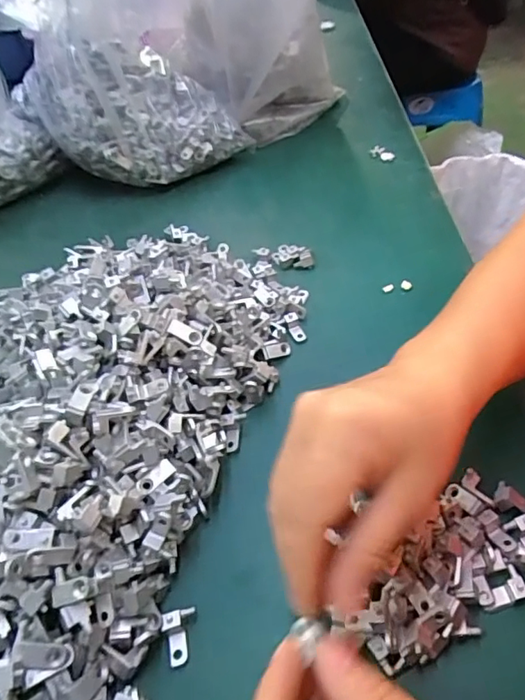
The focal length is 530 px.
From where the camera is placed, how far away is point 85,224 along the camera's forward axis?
1.800ft

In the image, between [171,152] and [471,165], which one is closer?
[171,152]

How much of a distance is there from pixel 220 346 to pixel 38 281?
0.578 feet

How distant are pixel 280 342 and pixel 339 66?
482 millimetres

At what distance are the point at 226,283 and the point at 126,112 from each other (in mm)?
233

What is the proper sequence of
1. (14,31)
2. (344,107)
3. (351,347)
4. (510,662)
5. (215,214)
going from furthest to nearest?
(14,31) > (344,107) > (215,214) > (351,347) > (510,662)

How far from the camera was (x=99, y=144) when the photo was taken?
1.772 ft

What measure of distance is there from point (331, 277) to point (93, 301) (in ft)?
0.627

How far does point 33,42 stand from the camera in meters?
0.711

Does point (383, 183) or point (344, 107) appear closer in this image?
point (383, 183)

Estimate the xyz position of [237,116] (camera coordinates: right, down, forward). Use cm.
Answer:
(-2.5, -25.3, 57.1)

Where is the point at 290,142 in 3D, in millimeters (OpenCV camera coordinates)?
(34, -237, 597)

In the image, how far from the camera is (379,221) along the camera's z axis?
0.491 m

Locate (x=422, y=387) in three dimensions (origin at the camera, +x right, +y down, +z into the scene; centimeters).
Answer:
(7.3, 1.6, 23.4)

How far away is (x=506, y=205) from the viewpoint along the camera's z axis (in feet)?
2.240

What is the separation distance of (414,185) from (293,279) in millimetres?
178

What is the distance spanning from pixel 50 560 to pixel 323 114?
1.752ft

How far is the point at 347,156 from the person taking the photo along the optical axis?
0.563m

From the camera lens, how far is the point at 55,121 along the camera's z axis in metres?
0.561

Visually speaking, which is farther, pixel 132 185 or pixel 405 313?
pixel 132 185

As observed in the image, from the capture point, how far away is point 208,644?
28.3cm

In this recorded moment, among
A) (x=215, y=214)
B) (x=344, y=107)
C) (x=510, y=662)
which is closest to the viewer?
(x=510, y=662)

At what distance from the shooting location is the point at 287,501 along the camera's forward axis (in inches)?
8.60
